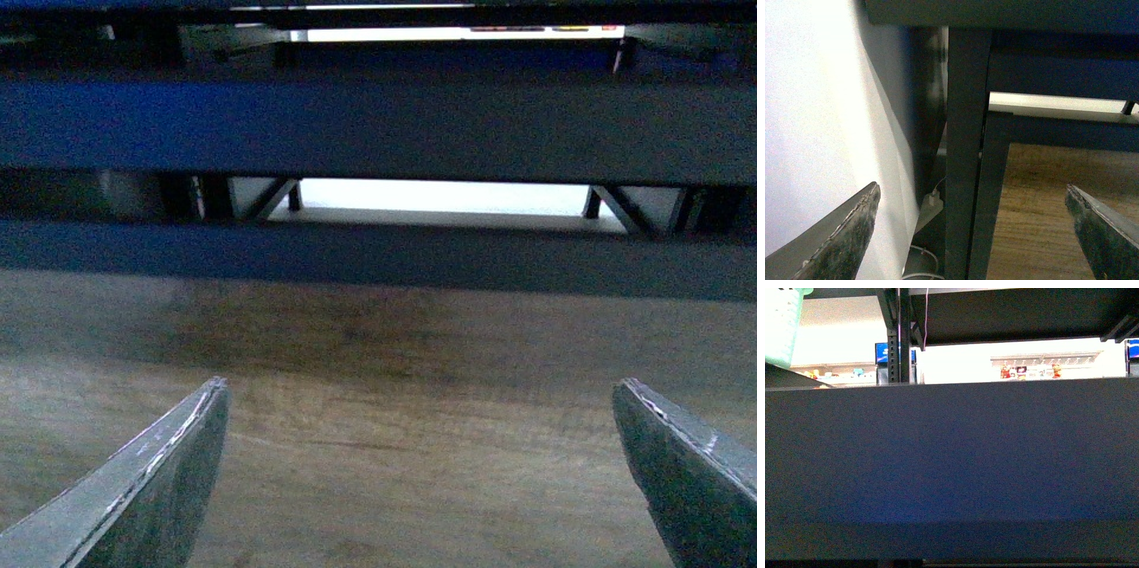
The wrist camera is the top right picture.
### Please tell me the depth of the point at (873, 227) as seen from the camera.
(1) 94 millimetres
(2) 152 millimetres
(1)

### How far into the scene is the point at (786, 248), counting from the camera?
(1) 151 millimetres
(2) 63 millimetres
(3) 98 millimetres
(2)

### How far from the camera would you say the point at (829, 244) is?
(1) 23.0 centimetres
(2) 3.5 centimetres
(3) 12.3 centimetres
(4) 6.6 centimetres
(4)

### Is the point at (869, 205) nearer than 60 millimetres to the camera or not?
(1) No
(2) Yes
(1)

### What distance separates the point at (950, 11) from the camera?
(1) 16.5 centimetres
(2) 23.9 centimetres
(1)

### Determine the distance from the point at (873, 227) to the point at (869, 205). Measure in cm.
1.2 centimetres

